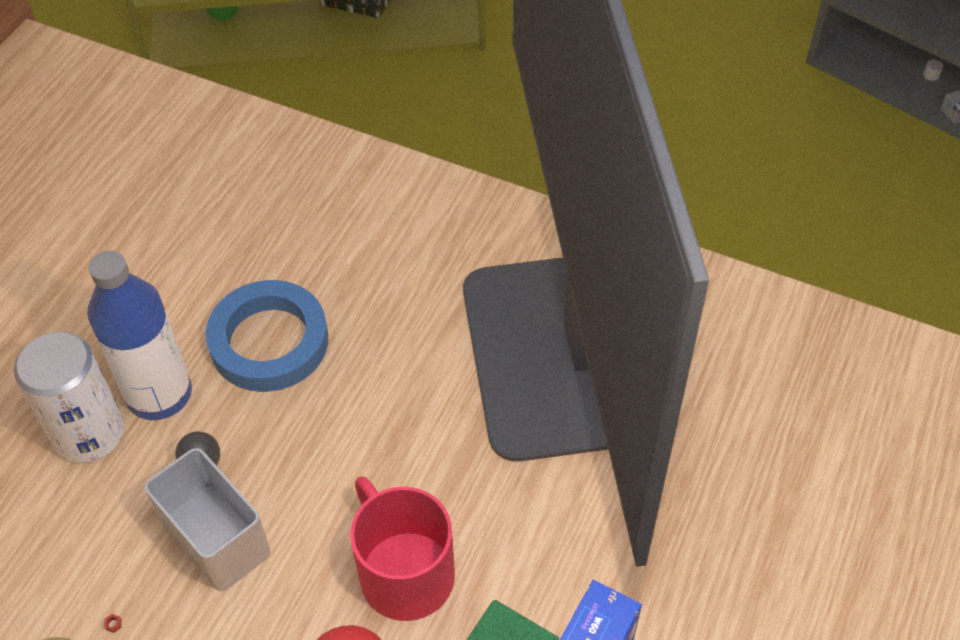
relative depth the can at (x=69, y=396) wrt the monitor at (x=607, y=265): 17 cm
the bottle at (x=137, y=339) depth: 109 cm
measured depth of the spot at pixel (x=522, y=456): 115 cm
